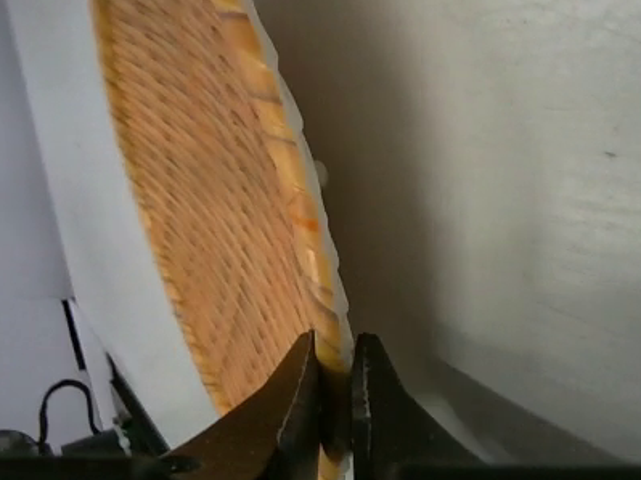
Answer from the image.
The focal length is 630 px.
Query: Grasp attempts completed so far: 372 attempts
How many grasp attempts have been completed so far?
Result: So far, 372 grasp attempts have been completed.
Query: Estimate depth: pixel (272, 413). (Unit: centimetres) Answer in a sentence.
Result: From the lens, pixel (272, 413) is about 9.4 centimetres away.
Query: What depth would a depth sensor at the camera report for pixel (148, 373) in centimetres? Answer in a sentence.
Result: The z-distance from the camera to pixel (148, 373) is 46.2 centimetres.
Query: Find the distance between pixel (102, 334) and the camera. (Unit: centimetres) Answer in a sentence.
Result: The camera is separated from pixel (102, 334) by 62.5 centimetres.
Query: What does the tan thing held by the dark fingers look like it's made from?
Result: Woven bamboo or wicker strips
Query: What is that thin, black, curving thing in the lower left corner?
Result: It looks like a cable.
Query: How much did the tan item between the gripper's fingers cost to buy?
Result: I can't tell its price from the photo.
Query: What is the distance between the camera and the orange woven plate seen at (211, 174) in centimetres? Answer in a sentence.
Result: In this image, the depth of the orange woven plate seen at (211, 174) is roughly 20.9 centimetres.
